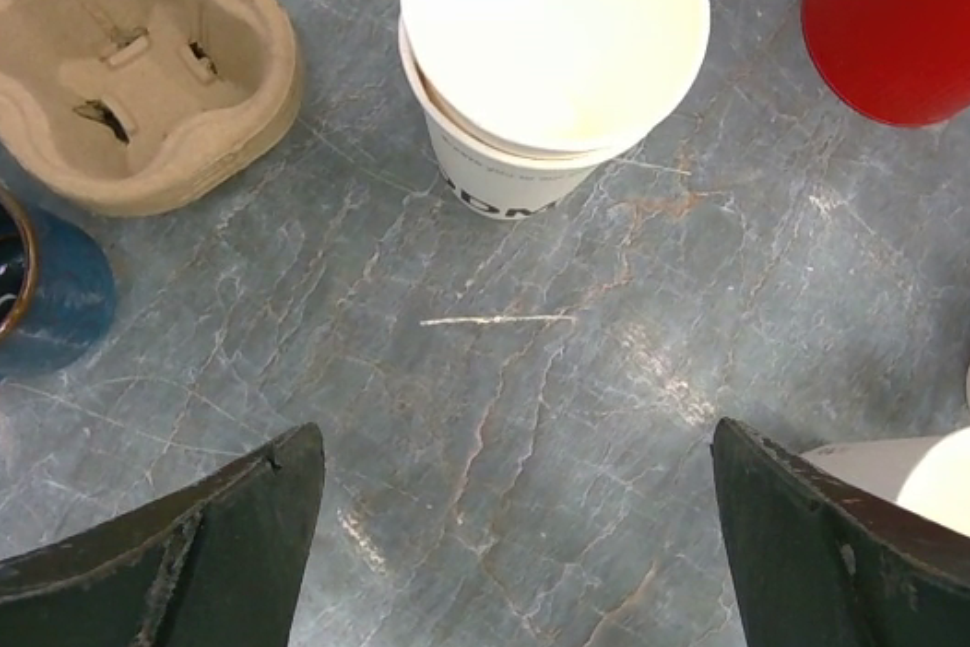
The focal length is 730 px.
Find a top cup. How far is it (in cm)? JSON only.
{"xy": [557, 17], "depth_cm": 21.2}
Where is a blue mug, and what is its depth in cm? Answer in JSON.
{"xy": [41, 317], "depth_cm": 23.4}
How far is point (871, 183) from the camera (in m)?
0.355
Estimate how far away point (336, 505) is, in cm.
30.7
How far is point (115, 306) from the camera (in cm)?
30.0
